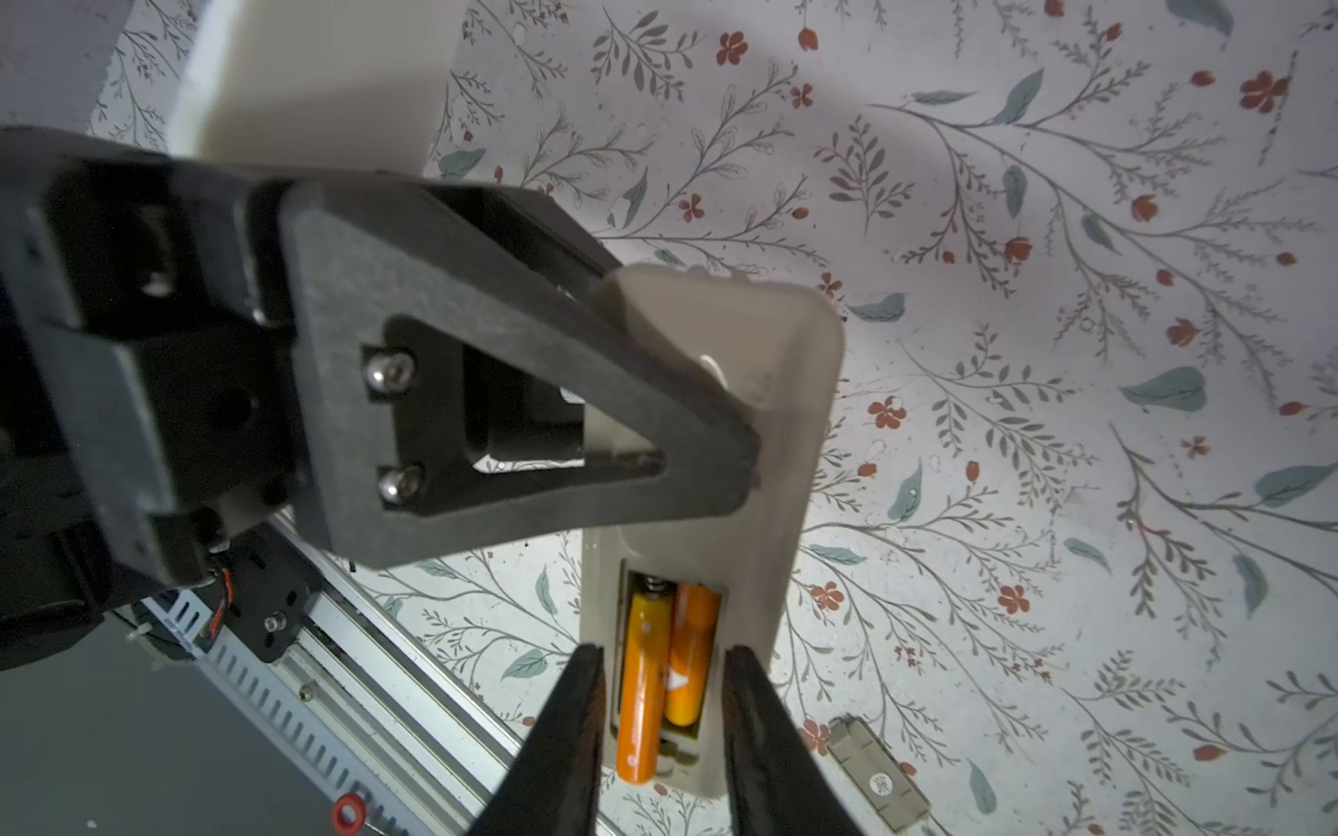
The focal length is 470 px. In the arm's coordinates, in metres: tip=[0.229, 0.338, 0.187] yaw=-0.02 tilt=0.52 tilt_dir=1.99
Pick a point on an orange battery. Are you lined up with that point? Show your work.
Orange battery: at (694, 602)
Spot straight below the gripper: (672, 643)
Offset right in the image ≈ 0.006 m
Offset up in the image ≈ 0.011 m
Image right, in the arm's axes = (cos(yaw), sin(yaw)) = (cos(-0.02), sin(-0.02)) = (1.000, -0.020)
Image up, in the arm's axes = (-sin(yaw), cos(yaw)) = (0.020, 1.000)
Move = offset right × image right + offset up × image up = 0.006 × (1.000, -0.020) + 0.011 × (0.020, 1.000) = (0.006, 0.011) m
Goal = tip + move = (0.229, 0.338) + (0.006, 0.011) = (0.235, 0.349) m
Length of the move = √(0.006² + 0.011²) = 0.013 m
Lined up (within 0.02 m)? 0.013 < 0.02, so yes
